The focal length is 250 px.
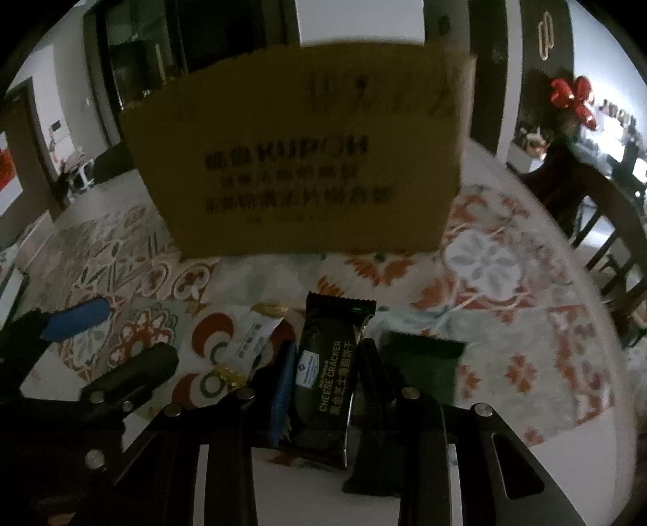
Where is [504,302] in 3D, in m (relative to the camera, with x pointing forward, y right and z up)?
(0.150, 0.130, -0.017)

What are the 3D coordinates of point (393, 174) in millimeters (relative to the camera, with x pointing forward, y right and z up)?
(137, 39, 63)

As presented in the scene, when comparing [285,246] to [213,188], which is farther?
[285,246]

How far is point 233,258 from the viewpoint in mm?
204

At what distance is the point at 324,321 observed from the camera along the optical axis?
0.414ft

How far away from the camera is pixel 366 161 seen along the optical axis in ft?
0.434

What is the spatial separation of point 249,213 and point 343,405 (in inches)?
5.43

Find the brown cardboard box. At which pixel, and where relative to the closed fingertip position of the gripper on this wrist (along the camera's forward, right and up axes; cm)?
[299, 162], offset (0.6, -1.8, 10.5)

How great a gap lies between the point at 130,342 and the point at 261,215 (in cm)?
15.1

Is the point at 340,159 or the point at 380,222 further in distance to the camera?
the point at 380,222

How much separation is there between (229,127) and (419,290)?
16.2cm

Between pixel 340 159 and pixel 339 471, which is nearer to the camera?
pixel 339 471

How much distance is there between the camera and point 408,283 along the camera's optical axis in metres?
0.171

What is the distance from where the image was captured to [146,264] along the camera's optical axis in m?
0.217

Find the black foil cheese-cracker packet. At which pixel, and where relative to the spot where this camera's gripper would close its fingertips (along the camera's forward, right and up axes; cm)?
[325,388], offset (-2.8, -0.2, -1.1)

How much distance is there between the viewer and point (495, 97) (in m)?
1.607

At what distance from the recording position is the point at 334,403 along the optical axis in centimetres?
9.7

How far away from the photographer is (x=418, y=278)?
17.3cm

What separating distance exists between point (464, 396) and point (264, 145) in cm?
18.3
